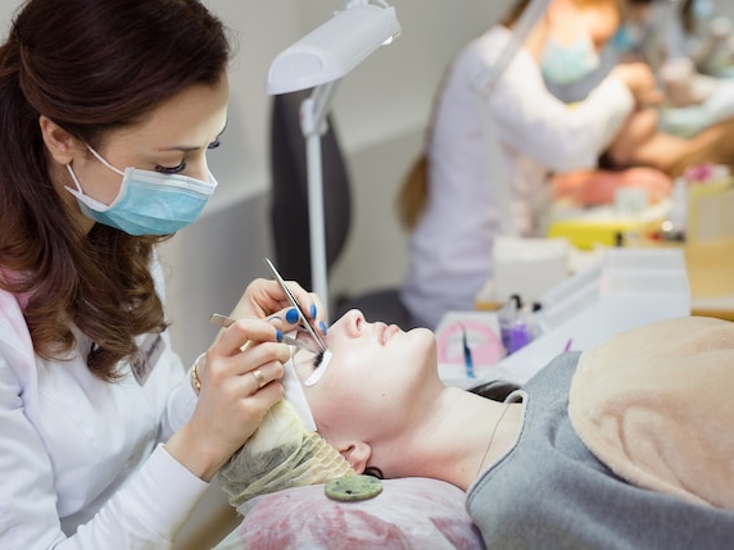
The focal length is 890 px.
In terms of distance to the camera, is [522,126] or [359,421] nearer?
[359,421]

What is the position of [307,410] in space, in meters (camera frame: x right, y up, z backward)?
(-0.08, -0.18, -1.19)

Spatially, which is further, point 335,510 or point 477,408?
point 477,408

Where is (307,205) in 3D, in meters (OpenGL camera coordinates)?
(-0.16, 0.18, -2.35)

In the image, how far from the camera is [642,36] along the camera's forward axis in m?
3.49

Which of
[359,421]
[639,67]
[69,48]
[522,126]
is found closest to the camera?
[69,48]

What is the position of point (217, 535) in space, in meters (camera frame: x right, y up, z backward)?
(-0.28, -0.48, -1.64)

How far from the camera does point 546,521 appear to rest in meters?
1.01

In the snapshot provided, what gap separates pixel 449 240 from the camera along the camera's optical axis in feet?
8.57

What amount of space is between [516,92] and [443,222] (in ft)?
1.40

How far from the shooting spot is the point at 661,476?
3.41 feet

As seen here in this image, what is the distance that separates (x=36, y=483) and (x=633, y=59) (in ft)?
9.61

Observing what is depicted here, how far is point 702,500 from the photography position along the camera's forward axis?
1.01 m

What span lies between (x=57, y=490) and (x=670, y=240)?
5.67 feet

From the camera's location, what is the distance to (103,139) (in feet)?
3.51

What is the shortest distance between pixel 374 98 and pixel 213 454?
2520 mm

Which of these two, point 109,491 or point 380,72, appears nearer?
point 109,491

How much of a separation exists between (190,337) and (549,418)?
1.10 meters

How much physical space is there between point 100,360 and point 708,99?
280cm

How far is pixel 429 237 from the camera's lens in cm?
265

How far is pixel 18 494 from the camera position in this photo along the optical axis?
3.51ft

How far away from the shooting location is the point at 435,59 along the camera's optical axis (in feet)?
12.0

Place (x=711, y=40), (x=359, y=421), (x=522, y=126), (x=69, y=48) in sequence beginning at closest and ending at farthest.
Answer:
(x=69, y=48) < (x=359, y=421) < (x=522, y=126) < (x=711, y=40)
